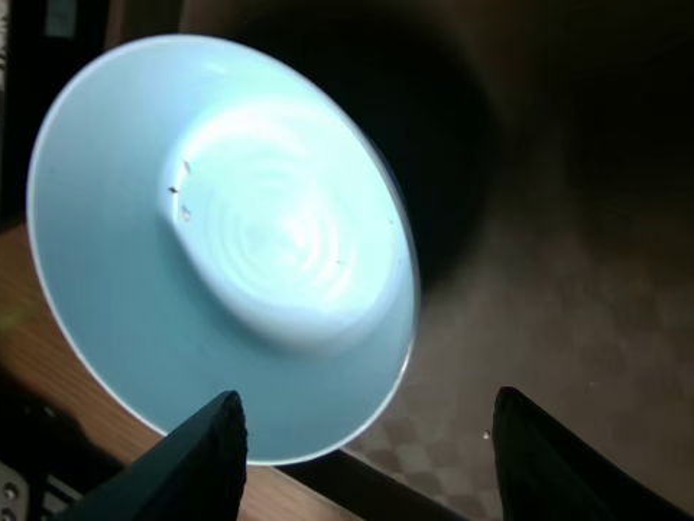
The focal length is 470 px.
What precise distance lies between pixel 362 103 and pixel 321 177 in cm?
2.7

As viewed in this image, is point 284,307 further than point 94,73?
Yes

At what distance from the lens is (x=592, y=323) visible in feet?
0.469

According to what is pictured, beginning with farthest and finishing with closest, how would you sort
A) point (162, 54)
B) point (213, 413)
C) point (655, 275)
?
point (655, 275), point (162, 54), point (213, 413)

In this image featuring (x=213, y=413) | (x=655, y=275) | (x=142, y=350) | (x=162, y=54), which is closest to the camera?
(x=213, y=413)

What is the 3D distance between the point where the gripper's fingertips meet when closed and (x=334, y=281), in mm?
75

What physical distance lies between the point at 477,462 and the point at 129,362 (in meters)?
0.128

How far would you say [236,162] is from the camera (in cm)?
16.2

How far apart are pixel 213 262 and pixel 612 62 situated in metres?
0.144

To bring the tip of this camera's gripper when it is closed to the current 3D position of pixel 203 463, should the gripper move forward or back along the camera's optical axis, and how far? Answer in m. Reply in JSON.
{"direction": "back", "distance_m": 0.025}

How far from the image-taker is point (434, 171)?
0.144 metres

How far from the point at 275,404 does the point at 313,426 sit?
2.2 centimetres

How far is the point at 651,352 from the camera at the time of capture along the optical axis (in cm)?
14.0

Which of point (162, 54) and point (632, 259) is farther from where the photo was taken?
point (632, 259)

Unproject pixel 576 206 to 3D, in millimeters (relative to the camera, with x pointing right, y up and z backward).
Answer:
(66, 16, -134)

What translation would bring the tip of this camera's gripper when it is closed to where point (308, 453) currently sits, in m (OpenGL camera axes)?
(-0.013, -0.020, -0.037)

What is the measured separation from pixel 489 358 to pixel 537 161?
6.6 cm

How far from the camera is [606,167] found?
0.129 m

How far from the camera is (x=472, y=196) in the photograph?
0.469 ft

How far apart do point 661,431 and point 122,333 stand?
0.590 feet

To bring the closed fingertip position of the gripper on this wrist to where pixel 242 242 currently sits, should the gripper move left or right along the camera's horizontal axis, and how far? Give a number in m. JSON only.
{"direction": "left", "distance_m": 0.040}

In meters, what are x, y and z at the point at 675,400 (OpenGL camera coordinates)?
(0.102, -0.043, -0.142)

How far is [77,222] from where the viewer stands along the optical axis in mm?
149

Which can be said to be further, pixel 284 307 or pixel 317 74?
pixel 284 307

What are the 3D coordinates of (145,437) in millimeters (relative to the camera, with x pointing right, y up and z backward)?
(-99, -87, -232)

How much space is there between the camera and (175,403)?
158mm

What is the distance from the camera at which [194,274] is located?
0.182 metres
